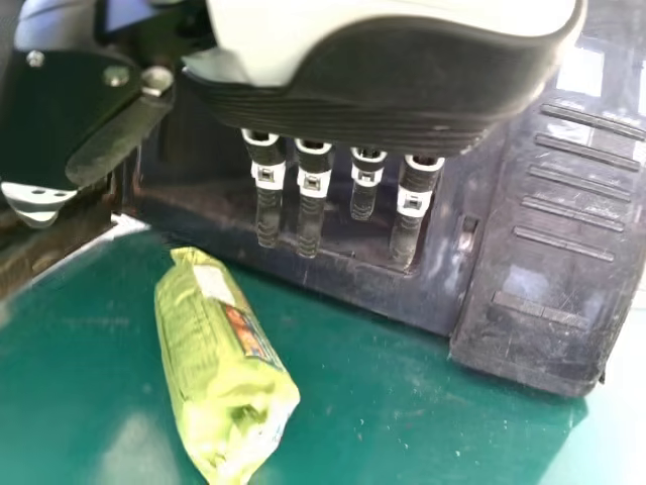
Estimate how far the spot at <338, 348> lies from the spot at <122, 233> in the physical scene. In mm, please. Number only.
271
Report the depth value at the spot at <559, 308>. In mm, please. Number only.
200
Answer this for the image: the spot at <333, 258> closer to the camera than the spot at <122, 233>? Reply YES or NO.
YES
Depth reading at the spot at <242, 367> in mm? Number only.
131
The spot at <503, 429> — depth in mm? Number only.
191
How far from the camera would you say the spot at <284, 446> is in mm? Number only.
159
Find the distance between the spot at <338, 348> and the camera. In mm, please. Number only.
246
